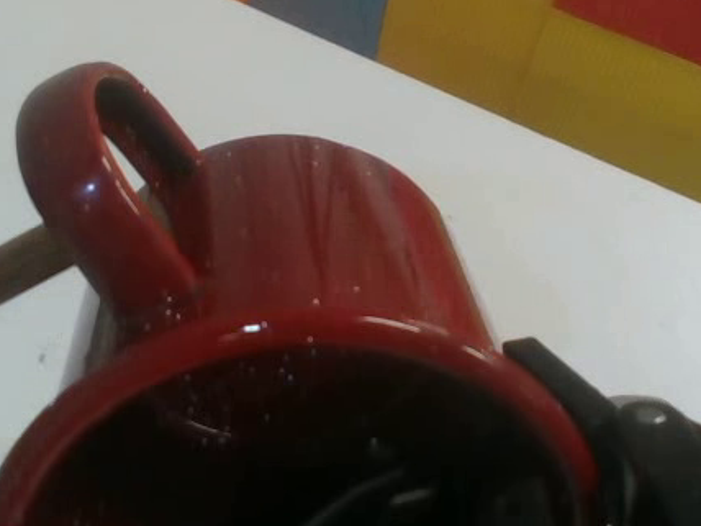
From pixel x=92, y=251 to the red mug at x=285, y=328 it is 26 mm.
Measured from the camera, pixel x=426, y=140 is 623 mm away.
From the lens, the red mug at x=285, y=328 is about 118 mm away.
The camera sees pixel x=685, y=279 at a depth of 585 mm.
